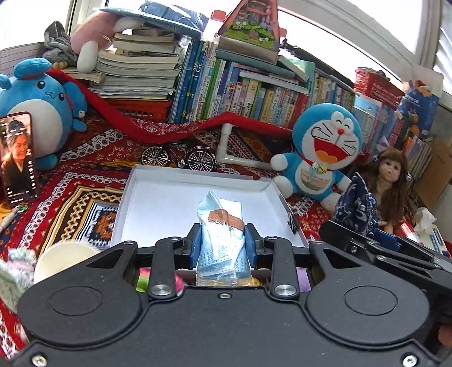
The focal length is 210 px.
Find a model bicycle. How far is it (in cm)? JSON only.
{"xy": [198, 158], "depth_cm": 49.9}
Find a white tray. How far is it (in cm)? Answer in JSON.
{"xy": [160, 200], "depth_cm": 37.2}
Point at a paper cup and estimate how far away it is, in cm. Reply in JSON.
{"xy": [63, 255], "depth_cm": 14.9}
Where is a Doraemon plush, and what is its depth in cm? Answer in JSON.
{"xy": [327, 138], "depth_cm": 40.1}
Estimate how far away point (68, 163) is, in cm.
38.1
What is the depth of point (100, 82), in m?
0.363
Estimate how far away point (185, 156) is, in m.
0.492
